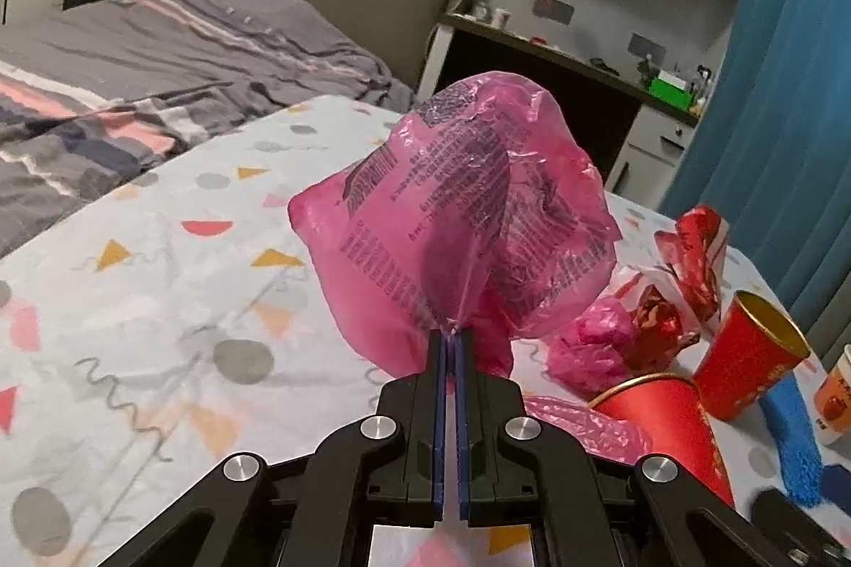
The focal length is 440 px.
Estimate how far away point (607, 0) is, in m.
1.618
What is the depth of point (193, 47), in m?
1.111
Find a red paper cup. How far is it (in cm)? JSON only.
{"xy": [757, 344], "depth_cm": 23.8}
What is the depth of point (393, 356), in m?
0.138
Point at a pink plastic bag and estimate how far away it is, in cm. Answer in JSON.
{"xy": [478, 221], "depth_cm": 12.3}
